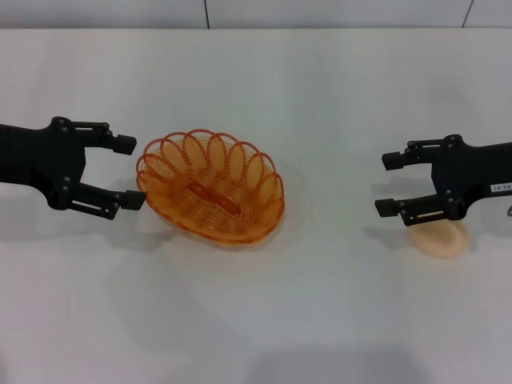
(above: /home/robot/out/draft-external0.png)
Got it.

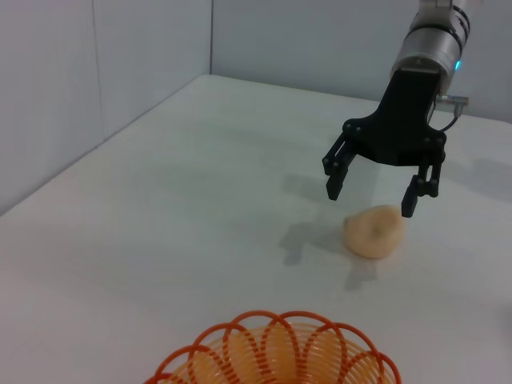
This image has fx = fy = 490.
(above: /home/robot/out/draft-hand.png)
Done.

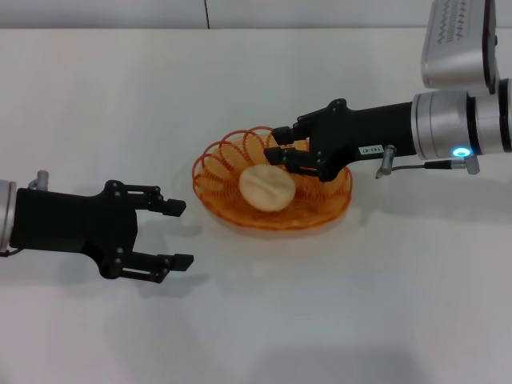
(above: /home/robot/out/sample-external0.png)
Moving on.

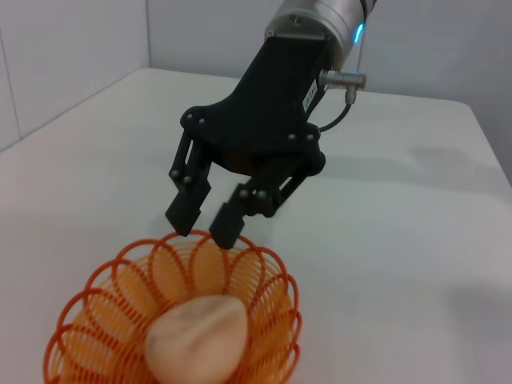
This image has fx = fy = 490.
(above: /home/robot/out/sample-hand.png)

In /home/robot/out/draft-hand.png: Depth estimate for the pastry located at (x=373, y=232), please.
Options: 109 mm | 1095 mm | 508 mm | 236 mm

508 mm

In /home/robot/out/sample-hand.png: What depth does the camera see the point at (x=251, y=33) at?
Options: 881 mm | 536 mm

881 mm

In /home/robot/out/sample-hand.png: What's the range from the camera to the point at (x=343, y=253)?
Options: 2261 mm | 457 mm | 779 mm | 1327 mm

457 mm

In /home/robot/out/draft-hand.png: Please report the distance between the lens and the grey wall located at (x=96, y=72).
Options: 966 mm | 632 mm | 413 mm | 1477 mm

632 mm

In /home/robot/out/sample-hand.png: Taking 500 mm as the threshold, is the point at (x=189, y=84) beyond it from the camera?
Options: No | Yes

Yes

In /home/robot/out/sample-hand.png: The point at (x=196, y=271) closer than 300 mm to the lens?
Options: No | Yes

No

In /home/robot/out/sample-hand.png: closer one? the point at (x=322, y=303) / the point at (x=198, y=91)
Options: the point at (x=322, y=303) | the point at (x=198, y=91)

the point at (x=322, y=303)

